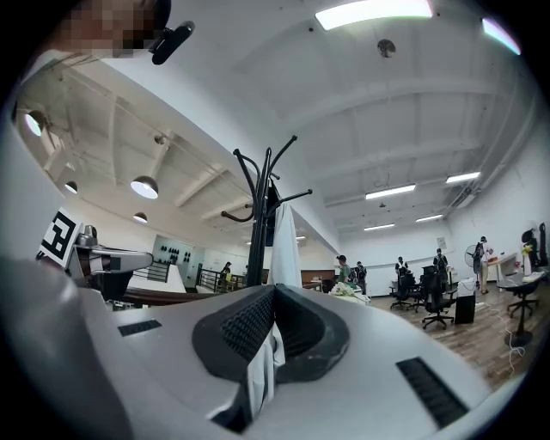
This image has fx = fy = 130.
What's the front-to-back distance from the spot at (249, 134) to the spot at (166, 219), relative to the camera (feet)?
approximately 10.8 ft
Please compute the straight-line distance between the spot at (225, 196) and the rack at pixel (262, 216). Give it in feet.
approximately 14.9 ft
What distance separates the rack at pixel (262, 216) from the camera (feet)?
approximately 1.5 ft
